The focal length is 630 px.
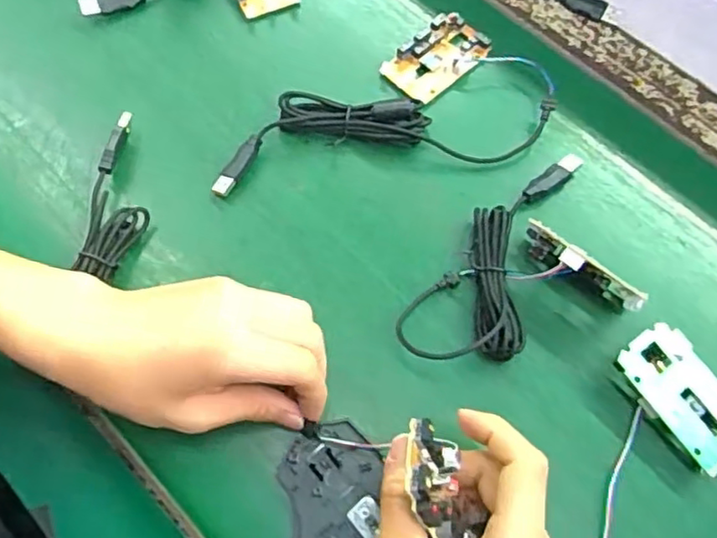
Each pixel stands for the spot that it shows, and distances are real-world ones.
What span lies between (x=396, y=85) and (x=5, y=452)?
1.126ft

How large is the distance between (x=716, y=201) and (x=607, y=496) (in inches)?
8.61

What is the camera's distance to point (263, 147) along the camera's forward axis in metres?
0.438

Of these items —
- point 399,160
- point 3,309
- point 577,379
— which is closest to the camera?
point 3,309

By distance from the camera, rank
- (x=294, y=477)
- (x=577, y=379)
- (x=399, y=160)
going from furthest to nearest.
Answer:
(x=399, y=160), (x=577, y=379), (x=294, y=477)

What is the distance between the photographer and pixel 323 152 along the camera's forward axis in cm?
43.9

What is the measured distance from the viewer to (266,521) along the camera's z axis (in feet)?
1.119

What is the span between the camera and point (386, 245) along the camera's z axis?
41.0cm

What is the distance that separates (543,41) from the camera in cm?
48.8

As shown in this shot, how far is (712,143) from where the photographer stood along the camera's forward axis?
1.494ft

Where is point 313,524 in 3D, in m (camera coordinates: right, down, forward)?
(-0.024, 0.136, 0.340)

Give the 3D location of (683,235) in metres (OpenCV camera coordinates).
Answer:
(0.217, -0.023, 0.423)

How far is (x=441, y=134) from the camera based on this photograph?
44.4 cm

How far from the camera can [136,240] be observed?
0.401m

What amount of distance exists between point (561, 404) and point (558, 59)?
0.260 m

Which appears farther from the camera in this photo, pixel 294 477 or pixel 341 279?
pixel 341 279

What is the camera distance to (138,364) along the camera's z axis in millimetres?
305

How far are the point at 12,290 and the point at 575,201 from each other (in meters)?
0.347

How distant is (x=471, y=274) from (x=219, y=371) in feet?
0.568

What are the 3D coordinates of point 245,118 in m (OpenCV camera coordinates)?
(-0.082, -0.108, 0.457)

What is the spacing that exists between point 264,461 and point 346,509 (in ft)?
0.170

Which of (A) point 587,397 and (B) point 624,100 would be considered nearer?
(A) point 587,397
